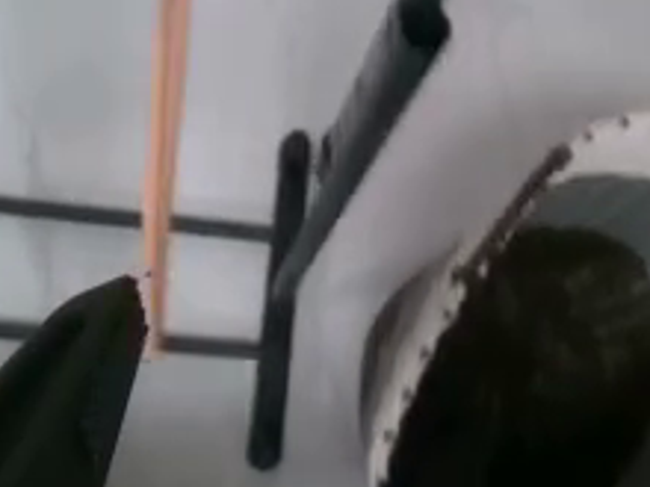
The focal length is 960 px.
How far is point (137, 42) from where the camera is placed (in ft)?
3.98

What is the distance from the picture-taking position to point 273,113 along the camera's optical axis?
122.2cm

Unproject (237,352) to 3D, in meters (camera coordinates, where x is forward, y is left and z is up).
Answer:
(1.143, 0.100, -0.130)

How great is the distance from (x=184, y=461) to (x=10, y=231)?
0.33m

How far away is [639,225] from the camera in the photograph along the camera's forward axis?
3.372 ft

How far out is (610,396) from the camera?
1.14m

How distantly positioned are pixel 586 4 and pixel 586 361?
1.636 feet

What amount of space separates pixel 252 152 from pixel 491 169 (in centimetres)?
30.7

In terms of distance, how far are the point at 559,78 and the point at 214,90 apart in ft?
1.50

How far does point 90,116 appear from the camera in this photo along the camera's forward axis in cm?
118.5

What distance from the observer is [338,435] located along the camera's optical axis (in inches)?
44.99

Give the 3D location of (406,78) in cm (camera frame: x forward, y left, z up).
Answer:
(48.5, -4.2, 8.2)

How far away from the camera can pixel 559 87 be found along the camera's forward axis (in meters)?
1.29

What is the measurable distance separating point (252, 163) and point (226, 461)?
0.36 m

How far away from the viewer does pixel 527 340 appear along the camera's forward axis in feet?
3.86

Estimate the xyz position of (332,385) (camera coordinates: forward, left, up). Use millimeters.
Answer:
(1155, -11, -172)

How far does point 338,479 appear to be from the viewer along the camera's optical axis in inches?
44.57
